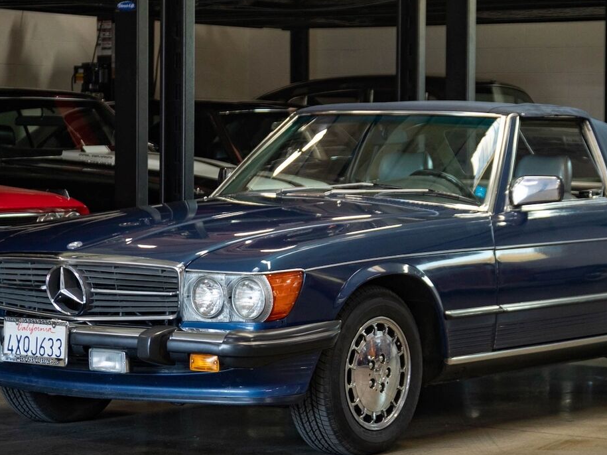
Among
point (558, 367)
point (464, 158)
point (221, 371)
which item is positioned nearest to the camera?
point (221, 371)

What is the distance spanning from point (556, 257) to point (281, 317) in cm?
162

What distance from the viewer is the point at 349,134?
681 centimetres

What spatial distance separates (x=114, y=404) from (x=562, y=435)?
2.07m

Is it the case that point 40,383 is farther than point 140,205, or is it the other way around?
point 140,205

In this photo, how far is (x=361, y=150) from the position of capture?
673cm

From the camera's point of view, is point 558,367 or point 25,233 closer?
point 25,233

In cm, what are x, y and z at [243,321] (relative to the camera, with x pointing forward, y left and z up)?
(535, 21, -33)

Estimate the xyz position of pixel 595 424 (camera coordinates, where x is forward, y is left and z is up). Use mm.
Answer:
(6662, -1280, -863)

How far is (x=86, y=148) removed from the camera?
1044cm

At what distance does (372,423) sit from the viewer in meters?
5.81

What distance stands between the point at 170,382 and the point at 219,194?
5.17 feet

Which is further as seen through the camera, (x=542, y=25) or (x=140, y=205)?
(x=542, y=25)

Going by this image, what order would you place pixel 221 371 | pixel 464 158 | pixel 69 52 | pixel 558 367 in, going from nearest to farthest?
pixel 221 371 → pixel 464 158 → pixel 558 367 → pixel 69 52

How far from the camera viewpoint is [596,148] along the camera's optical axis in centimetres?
712

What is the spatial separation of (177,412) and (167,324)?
4.78 feet

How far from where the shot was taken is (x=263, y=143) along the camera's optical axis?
23.4ft

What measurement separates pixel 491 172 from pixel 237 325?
1.57 metres

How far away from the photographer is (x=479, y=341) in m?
6.15

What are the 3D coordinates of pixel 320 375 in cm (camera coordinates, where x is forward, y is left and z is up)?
(555, -6, -54)

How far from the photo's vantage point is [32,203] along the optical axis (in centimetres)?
788

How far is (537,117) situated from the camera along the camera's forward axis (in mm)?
6843

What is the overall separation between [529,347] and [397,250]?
0.99 meters
